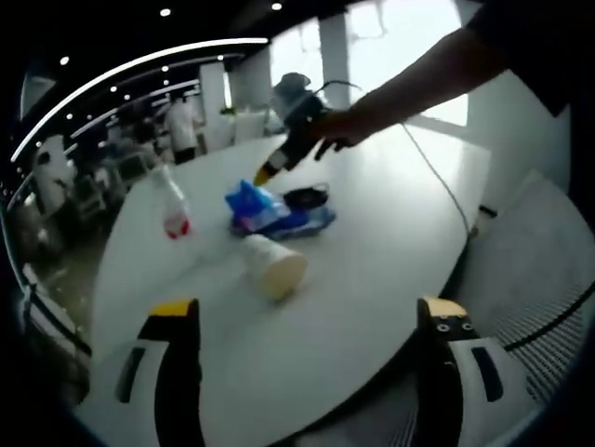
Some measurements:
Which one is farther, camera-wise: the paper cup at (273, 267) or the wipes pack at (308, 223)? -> The wipes pack, it's more distant.
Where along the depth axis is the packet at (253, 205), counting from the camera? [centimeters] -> Roughly 36.6 cm.
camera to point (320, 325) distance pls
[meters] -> About 0.214 m.
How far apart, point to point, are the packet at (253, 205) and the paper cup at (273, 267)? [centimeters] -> About 17.6 cm apart.
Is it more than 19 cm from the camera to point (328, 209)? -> Yes.
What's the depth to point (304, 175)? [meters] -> Maybe 0.598 m.
